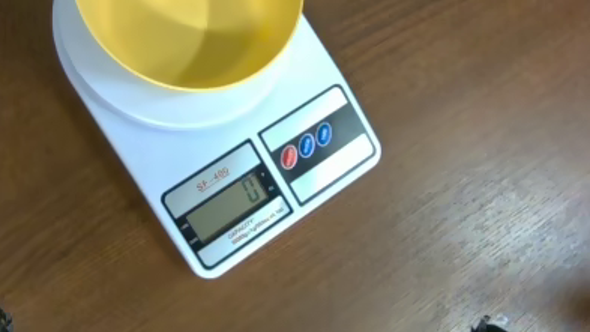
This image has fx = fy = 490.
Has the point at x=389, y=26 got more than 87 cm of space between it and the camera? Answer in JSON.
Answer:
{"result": false}
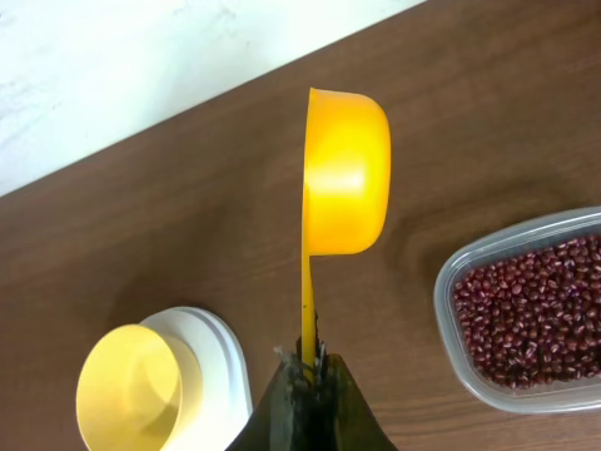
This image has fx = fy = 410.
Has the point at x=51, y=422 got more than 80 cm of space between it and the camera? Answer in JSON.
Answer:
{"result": false}
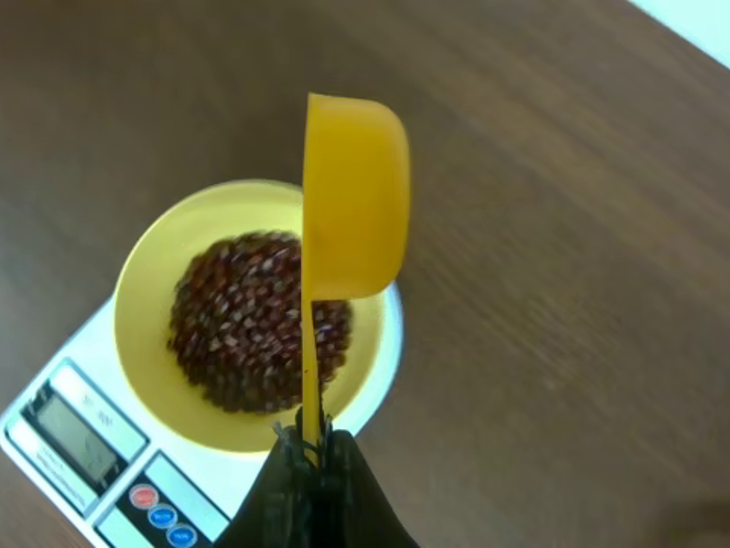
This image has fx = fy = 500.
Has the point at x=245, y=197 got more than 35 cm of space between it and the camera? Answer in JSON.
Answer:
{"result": false}
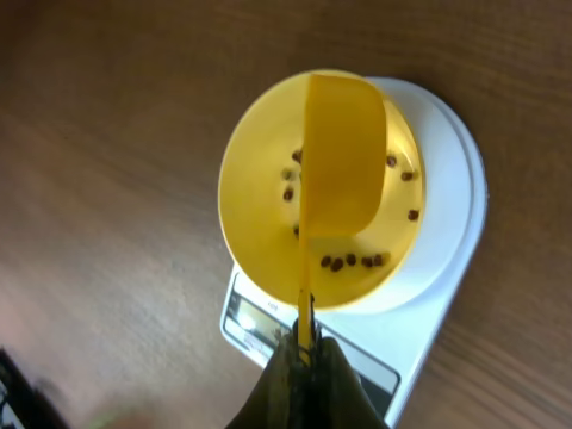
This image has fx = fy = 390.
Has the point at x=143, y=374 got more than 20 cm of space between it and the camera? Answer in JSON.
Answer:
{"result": true}
